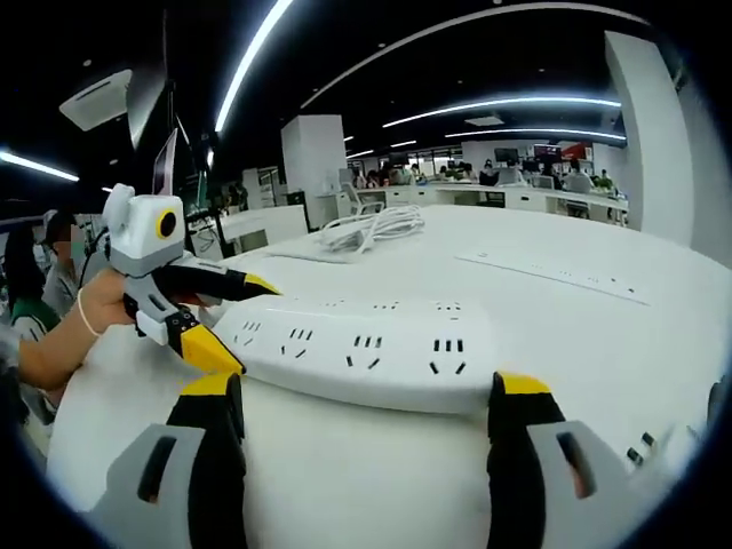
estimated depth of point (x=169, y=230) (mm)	166
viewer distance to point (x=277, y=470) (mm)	84
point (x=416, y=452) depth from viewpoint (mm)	89
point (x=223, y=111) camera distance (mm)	2780
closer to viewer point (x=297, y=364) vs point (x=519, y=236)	point (x=297, y=364)
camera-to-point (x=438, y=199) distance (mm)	2515
